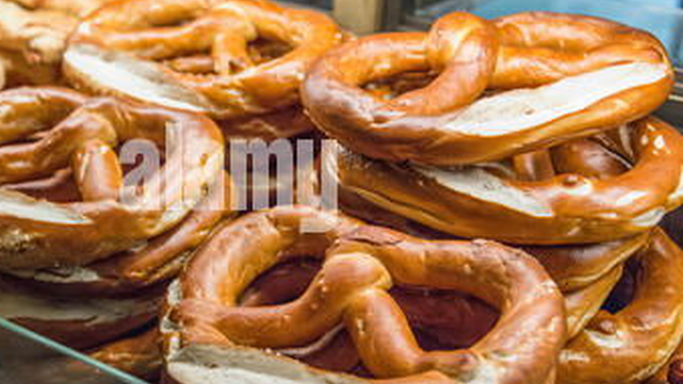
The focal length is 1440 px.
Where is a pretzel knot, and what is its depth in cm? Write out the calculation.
Pixel: (376, 332)
Endpoints: (162, 320), (554, 356)
Size in pixels = sqrt((554 - 162)^2 + (356 - 320)^2) = 394 px
True size ≈ 21.0 cm
Distance from the camera = focal length * true size / size in pixels = 1440 * 21.0 / 394 = 76.8 cm
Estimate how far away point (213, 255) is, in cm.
87.5
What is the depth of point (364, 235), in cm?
84.4
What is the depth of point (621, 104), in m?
0.862
